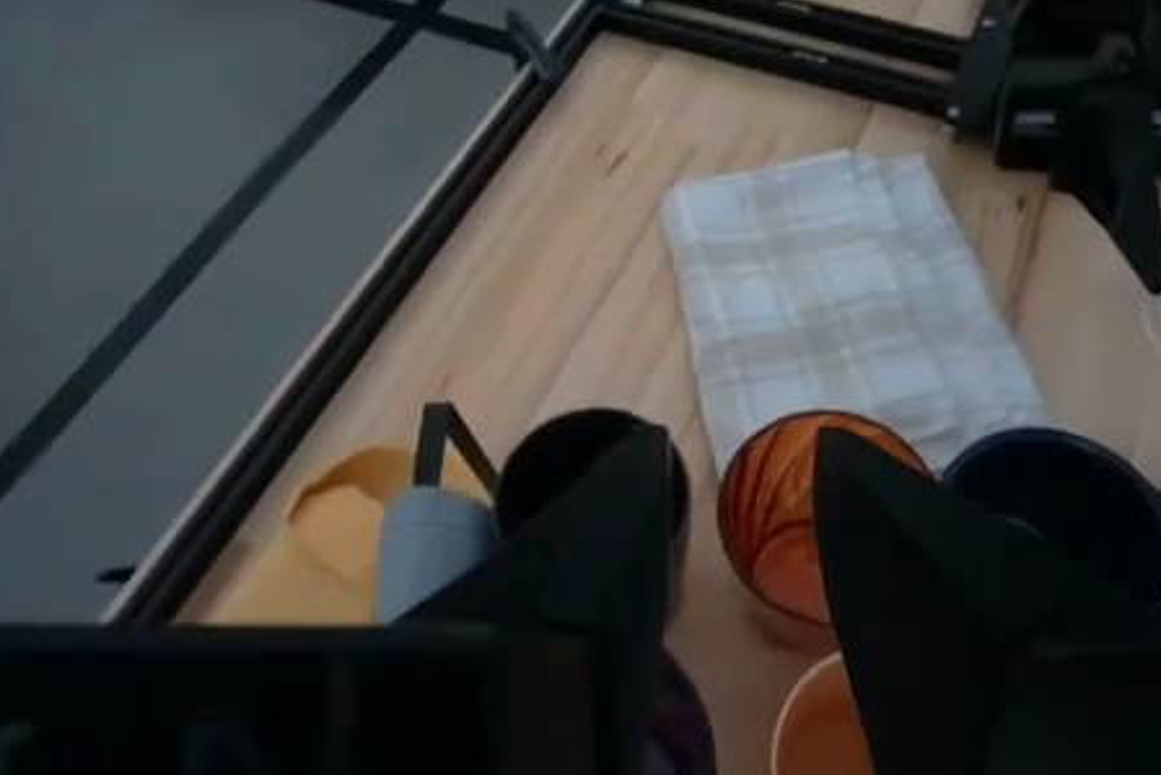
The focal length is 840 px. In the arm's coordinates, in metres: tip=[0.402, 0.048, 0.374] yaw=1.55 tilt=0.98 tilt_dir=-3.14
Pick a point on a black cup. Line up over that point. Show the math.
Black cup: pixel (550, 462)
Where the gripper would land: below the image
Gap right in the image ≈ -0.074 m
Gap up in the image ≈ 0.112 m
Image right, in the arm's axes = (cos(yaw), sin(yaw)) = (cos(1.55), sin(1.55)) = (0.021, 1.000)
Image up, in the arm's axes = (-sin(yaw), cos(yaw)) = (-1.000, 0.021)
Move = gap right · image right + gap up · image up = -0.074 · (0.021, 1.000) + 0.112 · (-1.000, 0.021) = (-0.114, -0.072) m
Goal = tip + move = (0.402, 0.048) + (-0.114, -0.072) = (0.288, -0.024) m
Distance to move = √((-0.114)² + (-0.072)²) = 0.135 m
Already lined up (within 0.02 m)? 0.135 ≥ 0.02, so no
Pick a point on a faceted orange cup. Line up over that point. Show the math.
Faceted orange cup: pixel (791, 514)
Where the gripper would land: below the image
Gap right in the image ≈ 0.032 m
Gap up in the image ≈ 0.130 m
Image right, in the arm's axes = (cos(yaw), sin(yaw)) = (cos(1.55), sin(1.55)) = (0.021, 1.000)
Image up, in the arm's axes = (-sin(yaw), cos(yaw)) = (-1.000, 0.021)
Move = gap right · image right + gap up · image up = 0.032 · (0.021, 1.000) + 0.130 · (-1.000, 0.021) = (-0.129, 0.035) m
Goal = tip + move = (0.402, 0.048) + (-0.129, 0.035) = (0.273, 0.083) m
Distance to move = √((-0.129)² + 0.035²) = 0.134 m
Already lined up (within 0.02 m)? 0.134 ≥ 0.02, so no
